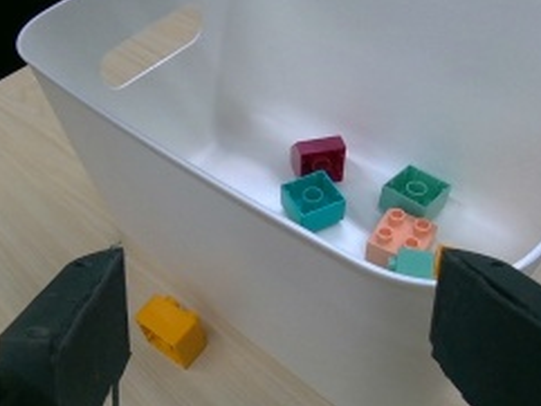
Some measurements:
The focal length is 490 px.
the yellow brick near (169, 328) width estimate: 4.1 centimetres.
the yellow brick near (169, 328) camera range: 26.4 centimetres.
